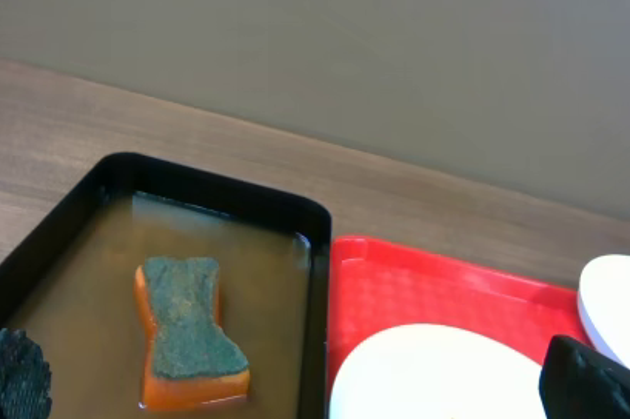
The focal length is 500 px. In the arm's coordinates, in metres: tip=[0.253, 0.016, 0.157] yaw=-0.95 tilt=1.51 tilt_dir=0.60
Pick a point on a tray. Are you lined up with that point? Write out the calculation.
Tray: at (447, 287)
Spot straight below the gripper: below the picture
Offset right in the picture ≈ 0.177 m
Offset up in the picture ≈ 0.258 m
Picture right, in the arm's axes = (cos(yaw), sin(yaw)) = (cos(-0.95), sin(-0.95)) = (0.582, -0.813)
Picture up, in the arm's axes = (-sin(yaw), cos(yaw)) = (0.813, 0.582)
Move = offset right × picture right + offset up × picture up = 0.177 × (0.582, -0.813) + 0.258 × (0.813, 0.582) = (0.313, 0.006) m
Goal = tip + move = (0.253, 0.016) + (0.313, 0.006) = (0.566, 0.022) m
Distance to move = √(0.313² + 0.006²) = 0.313 m
Lined up (within 0.02 m)? 0.313 ≥ 0.02, so no
